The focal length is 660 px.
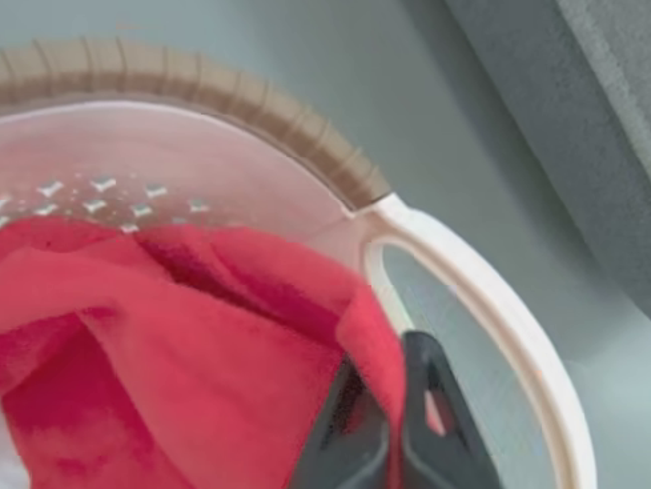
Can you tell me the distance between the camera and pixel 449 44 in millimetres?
367

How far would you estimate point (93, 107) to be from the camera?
133 millimetres

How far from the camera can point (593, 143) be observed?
0.296 meters

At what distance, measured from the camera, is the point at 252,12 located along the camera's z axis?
305 millimetres

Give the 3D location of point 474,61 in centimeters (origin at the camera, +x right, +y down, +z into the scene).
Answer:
(8.4, -10.2, 37.4)

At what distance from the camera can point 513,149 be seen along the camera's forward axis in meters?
0.374

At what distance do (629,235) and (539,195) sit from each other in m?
0.077

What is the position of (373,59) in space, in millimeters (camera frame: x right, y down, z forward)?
(24, -92, 337)

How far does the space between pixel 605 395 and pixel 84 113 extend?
1.098 ft

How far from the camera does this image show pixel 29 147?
0.137 metres

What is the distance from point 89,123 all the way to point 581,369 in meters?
0.311

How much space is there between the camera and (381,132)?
32.7 cm

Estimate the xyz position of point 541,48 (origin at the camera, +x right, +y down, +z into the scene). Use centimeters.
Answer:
(9.7, -8.8, 29.7)

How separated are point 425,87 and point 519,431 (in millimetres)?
187

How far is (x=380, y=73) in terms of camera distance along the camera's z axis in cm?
33.7

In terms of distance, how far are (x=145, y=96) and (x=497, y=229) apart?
25.5cm

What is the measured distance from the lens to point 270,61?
304 millimetres
